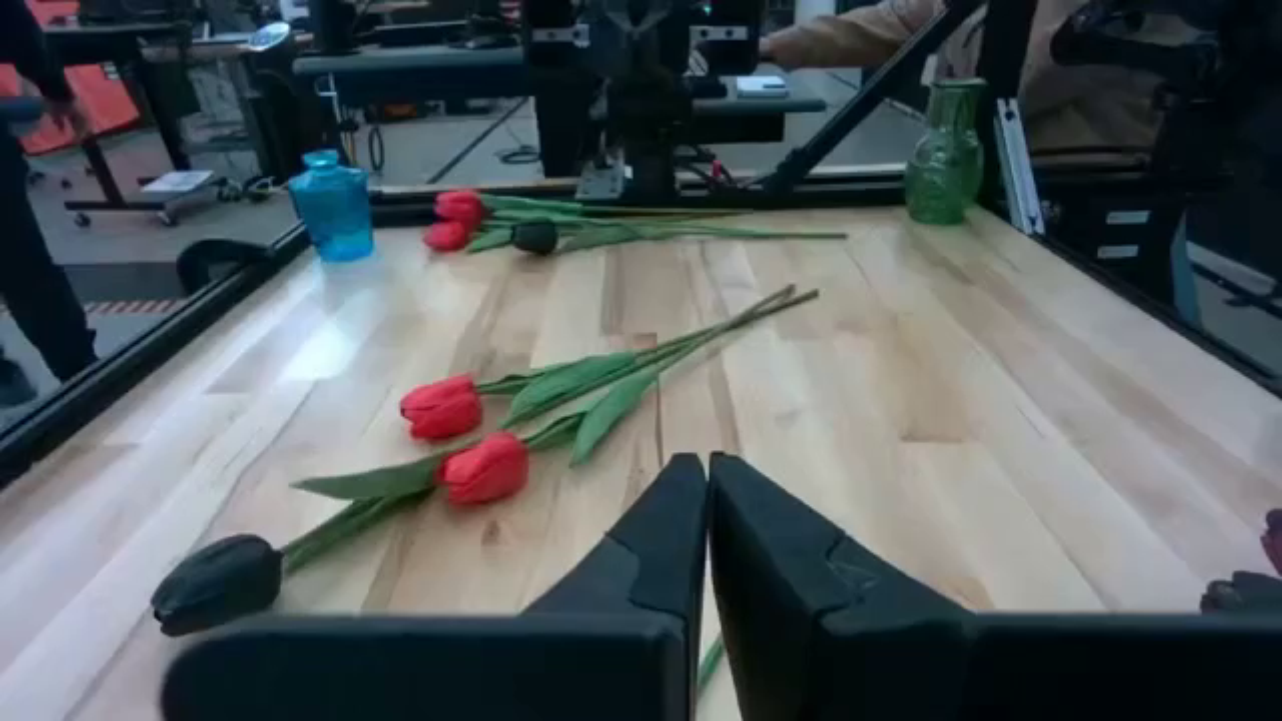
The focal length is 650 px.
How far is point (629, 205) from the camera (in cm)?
72.5
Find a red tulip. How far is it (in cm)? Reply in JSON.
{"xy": [483, 473], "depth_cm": 31.7}
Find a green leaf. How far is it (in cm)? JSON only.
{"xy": [615, 403], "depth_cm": 39.6}
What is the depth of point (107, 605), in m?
0.282
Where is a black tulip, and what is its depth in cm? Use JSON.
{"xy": [221, 587], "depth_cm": 25.7}
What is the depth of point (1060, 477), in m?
0.329
